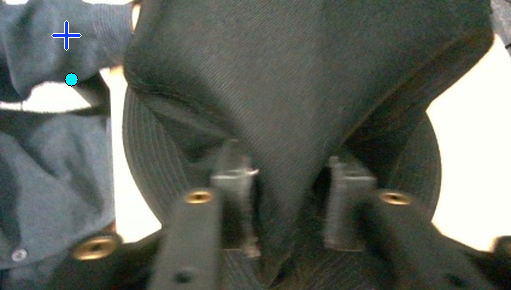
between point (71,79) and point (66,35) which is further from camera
Point (71,79) is more distant.
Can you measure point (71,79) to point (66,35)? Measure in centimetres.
7.5 cm
